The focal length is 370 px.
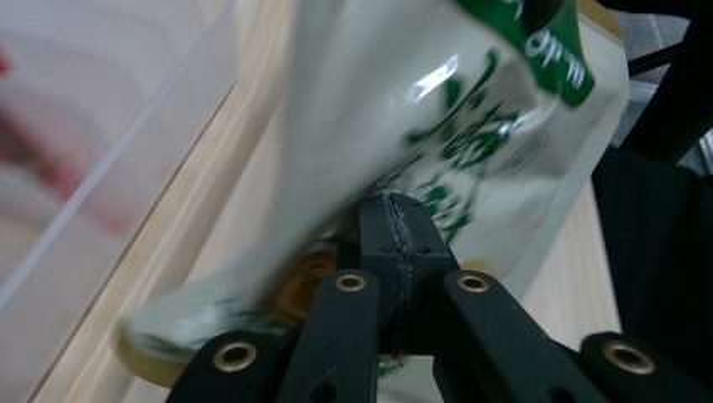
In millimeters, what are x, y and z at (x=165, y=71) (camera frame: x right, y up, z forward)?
(-115, 79, 220)

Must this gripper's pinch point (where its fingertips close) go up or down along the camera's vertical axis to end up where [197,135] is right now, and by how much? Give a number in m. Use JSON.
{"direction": "up", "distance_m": 0.041}

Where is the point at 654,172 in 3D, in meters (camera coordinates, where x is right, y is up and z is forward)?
(0.240, 0.023, 0.288)

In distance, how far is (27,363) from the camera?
11.8cm

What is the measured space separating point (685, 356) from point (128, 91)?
1.207 feet

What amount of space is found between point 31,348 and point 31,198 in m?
0.084

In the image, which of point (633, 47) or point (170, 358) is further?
point (633, 47)

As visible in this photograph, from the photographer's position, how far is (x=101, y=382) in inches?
5.31

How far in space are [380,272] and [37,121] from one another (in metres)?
0.215

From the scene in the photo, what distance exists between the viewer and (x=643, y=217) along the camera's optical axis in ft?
0.867

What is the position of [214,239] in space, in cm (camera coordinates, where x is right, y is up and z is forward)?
(-6.5, -1.8, 16.7)

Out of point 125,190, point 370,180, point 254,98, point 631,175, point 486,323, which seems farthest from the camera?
point 631,175

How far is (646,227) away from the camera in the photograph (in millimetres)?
260

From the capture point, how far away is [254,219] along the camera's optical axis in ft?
0.572

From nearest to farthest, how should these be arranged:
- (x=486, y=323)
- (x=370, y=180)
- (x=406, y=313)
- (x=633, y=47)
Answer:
(x=486, y=323) < (x=406, y=313) < (x=370, y=180) < (x=633, y=47)

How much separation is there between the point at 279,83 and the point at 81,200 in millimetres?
135

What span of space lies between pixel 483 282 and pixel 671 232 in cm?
27.4

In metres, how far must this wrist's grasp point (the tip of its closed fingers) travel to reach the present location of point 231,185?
0.102

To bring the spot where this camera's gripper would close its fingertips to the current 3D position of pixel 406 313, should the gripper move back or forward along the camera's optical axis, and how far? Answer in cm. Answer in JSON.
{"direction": "back", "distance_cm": 3.2}

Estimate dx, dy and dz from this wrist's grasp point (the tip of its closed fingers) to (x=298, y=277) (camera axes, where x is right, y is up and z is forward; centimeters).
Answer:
(-2.8, -1.8, 0.2)

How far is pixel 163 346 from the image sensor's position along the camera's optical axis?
12.6 centimetres

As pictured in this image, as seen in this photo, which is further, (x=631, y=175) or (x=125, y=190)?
(x=631, y=175)

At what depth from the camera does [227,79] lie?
20.4cm

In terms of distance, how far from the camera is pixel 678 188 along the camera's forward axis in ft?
0.914

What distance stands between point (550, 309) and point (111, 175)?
0.187m

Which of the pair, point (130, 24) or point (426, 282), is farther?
point (130, 24)

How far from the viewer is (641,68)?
111.4cm
